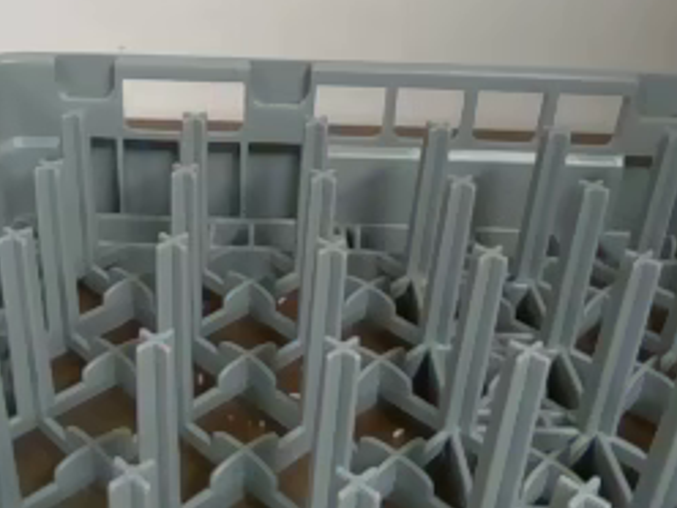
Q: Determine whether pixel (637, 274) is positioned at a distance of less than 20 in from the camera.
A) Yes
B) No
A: A
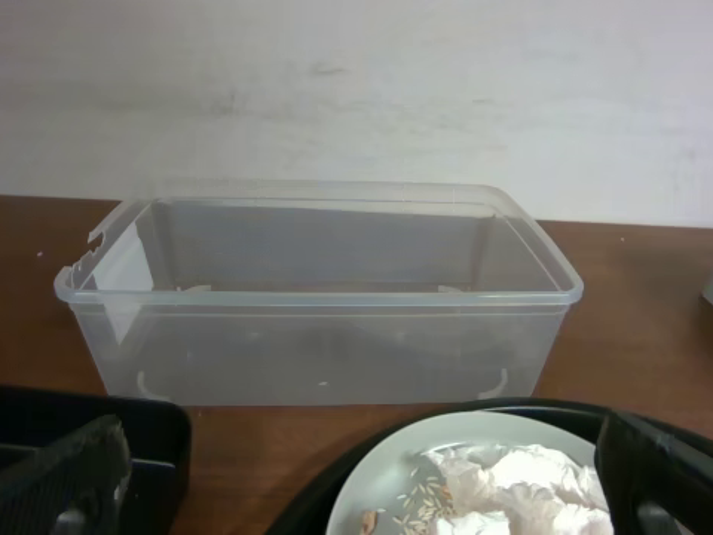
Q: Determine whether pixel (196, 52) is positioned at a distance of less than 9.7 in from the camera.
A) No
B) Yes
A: A
